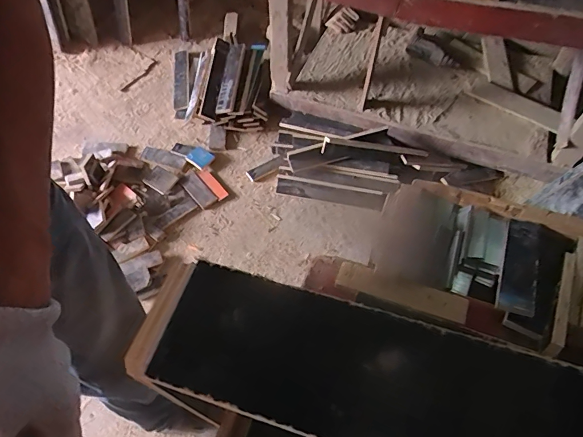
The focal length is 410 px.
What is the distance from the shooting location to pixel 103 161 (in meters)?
1.605

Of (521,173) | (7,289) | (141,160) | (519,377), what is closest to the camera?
(519,377)

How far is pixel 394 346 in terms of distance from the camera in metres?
0.188

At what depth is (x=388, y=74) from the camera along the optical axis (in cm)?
179.1

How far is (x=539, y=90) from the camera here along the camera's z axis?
66.55 inches

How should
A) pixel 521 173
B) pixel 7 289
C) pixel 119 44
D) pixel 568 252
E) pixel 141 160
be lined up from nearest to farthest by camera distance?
pixel 7 289 < pixel 568 252 < pixel 521 173 < pixel 141 160 < pixel 119 44

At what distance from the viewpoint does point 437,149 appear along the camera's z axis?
61.43 inches

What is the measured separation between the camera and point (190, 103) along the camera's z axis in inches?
68.14

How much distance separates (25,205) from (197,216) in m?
1.210

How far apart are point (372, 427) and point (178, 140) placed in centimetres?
166.9

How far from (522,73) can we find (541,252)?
134.3 cm

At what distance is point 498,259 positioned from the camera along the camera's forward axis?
0.641 meters

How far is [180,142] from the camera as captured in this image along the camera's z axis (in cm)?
170.3

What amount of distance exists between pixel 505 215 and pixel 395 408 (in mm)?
617

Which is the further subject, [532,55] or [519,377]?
[532,55]

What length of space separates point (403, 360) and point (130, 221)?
1.426 meters

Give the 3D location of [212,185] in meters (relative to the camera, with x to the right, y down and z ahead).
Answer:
(-0.304, -0.127, 1.579)

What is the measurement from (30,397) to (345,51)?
5.947ft

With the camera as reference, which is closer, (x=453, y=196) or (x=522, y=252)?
(x=522, y=252)

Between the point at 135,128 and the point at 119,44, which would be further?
the point at 119,44

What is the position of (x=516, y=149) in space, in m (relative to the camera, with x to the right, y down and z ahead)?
(0.802, -0.247, 1.461)

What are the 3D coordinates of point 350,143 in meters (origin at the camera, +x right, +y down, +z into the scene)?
(0.217, -0.275, 1.513)

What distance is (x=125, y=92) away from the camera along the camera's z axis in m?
1.875
